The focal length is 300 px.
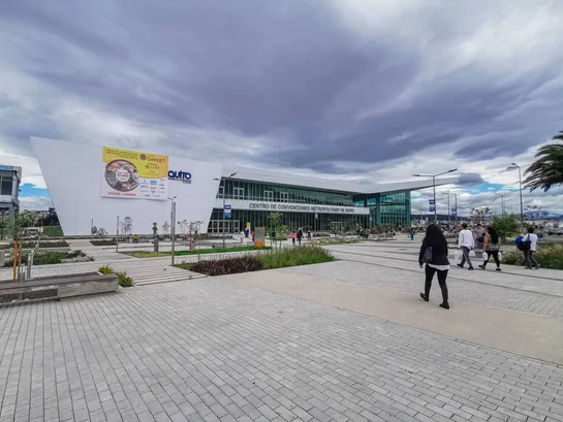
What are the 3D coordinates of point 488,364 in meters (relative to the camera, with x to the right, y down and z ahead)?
(2.82, 2.10, 4.20)

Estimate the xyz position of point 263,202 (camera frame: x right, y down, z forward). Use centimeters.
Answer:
(-321, -147, 5447)

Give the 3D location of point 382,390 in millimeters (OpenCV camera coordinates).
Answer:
(1163, 2072, 3524)

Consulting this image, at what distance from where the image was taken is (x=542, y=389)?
3.57 meters

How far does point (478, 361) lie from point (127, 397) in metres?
4.56

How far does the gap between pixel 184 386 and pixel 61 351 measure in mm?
2413

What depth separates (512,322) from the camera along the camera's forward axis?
19.4 ft

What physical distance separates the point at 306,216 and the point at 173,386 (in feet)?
196

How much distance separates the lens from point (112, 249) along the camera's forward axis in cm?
2517

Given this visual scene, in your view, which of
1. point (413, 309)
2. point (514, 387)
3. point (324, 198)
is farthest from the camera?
point (324, 198)

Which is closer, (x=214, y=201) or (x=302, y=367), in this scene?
(x=302, y=367)

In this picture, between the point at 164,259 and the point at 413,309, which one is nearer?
the point at 413,309

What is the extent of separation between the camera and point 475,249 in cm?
2186

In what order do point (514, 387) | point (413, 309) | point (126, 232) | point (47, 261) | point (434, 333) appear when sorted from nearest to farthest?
point (514, 387), point (434, 333), point (413, 309), point (47, 261), point (126, 232)

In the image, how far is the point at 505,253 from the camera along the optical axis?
54.8 ft

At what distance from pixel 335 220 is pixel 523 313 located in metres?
63.6

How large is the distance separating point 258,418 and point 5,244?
115 feet

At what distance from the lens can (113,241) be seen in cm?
3228

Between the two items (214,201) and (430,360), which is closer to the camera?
(430,360)

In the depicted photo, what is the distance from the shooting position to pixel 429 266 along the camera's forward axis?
718cm

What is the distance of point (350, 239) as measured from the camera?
41699 millimetres

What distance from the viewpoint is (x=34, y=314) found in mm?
6523

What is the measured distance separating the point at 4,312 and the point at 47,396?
4915mm
